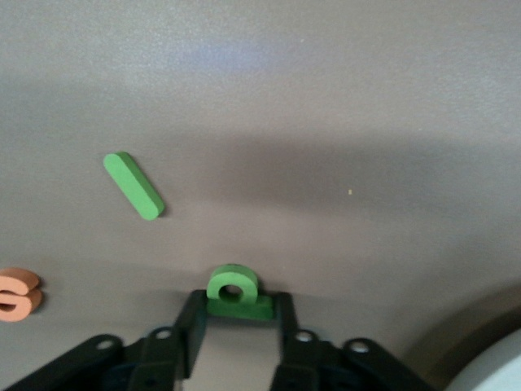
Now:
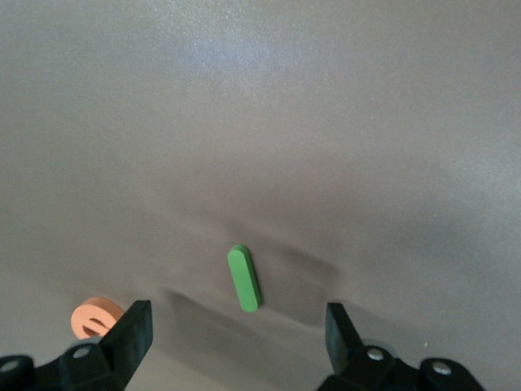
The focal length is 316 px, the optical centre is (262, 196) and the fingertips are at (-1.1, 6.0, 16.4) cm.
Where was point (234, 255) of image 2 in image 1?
[111, 161]
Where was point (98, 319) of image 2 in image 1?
[9, 291]
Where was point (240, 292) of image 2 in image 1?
[133, 199]
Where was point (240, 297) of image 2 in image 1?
[135, 205]
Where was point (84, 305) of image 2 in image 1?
out of view
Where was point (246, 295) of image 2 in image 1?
[141, 201]
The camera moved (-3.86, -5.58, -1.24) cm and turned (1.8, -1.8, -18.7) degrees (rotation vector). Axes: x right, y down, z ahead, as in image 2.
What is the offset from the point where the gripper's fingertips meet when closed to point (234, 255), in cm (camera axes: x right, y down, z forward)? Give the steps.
In image 1: (111, 161)
Lens distortion: small
With the camera's turn undone = (111, 161) rotated by (-1.8, 1.8, 18.7) degrees = (141, 127)
Shift in y = 127 − 255 = -128 px
Pixels from centre = 127 − 196 = -69 px
Depth = (focal length × move down − pixels from centre × move ahead) ÷ shift = (316 × (-5.58) − (-69) × (-1.24)) ÷ (-128) = (-1763.28 − 85.56) ÷ (-128) = -1848.84 ÷ (-128) = 14.4 cm
Right of the camera = (x − centre x) × depth ÷ focal length = (234 − 262) × 14.4 ÷ 316 = -1.3 cm
Down from the camera = (y − centre y) × depth ÷ focal length = (255 − 196) × 14.4 ÷ 316 = 2.7 cm
From the fingertips = (right, down, depth) − fingertips = (-1.3, 2.7, 14.4) − (-1.1, 6.0, 16.4) = (-0.2, -3.3, -2.0) cm
Between the fingers? no
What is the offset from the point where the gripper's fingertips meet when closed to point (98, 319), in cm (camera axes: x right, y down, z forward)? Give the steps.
In image 1: (9, 291)
Lens distortion: small
With the camera's turn undone = (9, 291) rotated by (-1.8, 1.8, 18.7) degrees = (5, 216)
Shift in y = 216 − 319 = -103 px
Pixels from centre = 216 − 196 = 20 px
Depth = (focal length × move down − pixels from centre × move ahead) ÷ shift = (316 × (-5.58) − 20 × (-1.24)) ÷ (-103) = (-1763.28 − (-24.8)) ÷ (-103) = -1738.48 ÷ (-103) = 16.9 cm
Right of the camera ≈ -8.9 cm
Down from the camera ≈ 6.7 cm
From the fingertips = (right, down, depth) − fingertips = (-8.9, 6.7, 16.9) − (-1.1, 6.0, 16.4) = (-7.8, 0.7, 0.5) cm
Between the fingers? no
